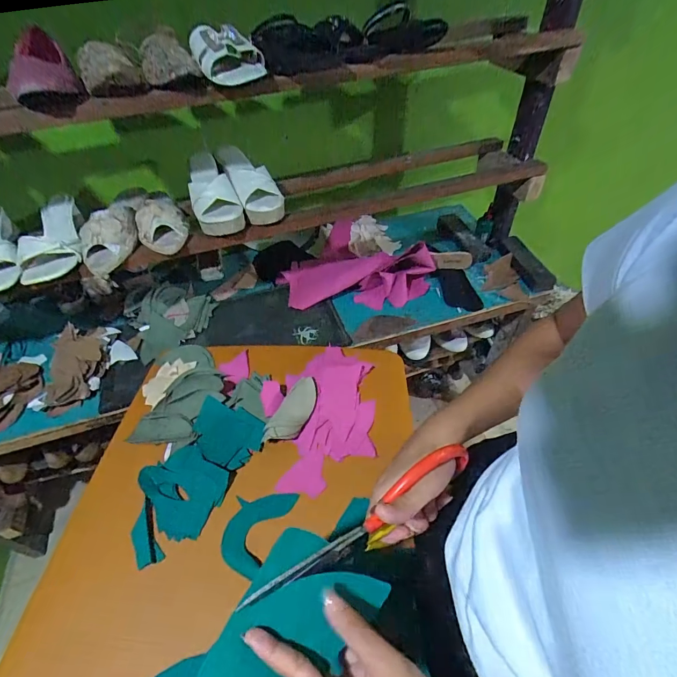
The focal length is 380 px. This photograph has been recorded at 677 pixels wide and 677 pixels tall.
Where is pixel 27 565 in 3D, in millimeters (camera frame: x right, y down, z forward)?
(-1018, 742, 1186)

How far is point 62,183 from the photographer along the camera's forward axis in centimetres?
94.5

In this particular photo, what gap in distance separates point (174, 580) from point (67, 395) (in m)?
0.522

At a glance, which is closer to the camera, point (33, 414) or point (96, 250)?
point (96, 250)

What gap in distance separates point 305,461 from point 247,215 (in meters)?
0.480

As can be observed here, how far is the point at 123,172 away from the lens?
953mm

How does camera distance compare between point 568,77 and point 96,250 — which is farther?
point 568,77

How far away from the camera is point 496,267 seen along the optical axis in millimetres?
1034

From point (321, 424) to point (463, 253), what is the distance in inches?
26.88

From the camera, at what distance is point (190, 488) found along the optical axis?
1.763 ft

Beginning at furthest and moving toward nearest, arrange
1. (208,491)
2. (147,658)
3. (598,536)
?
(208,491) → (147,658) → (598,536)

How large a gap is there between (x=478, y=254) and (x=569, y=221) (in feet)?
1.069

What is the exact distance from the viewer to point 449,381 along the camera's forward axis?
155.0cm

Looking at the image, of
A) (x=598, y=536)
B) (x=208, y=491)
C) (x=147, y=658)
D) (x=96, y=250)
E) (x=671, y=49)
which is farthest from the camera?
(x=671, y=49)

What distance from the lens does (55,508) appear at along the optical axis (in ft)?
4.236

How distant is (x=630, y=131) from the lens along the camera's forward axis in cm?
99.8

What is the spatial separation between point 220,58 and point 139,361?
619 mm

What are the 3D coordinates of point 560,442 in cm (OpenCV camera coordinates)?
(11.3, 5.3, 19.7)

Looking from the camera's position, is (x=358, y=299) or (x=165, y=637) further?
(x=358, y=299)

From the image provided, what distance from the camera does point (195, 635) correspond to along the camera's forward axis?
0.430 m

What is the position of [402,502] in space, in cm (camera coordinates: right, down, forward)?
(4.7, 12.1, 27.9)

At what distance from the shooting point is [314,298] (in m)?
0.967

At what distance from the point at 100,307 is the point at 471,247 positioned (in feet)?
3.392
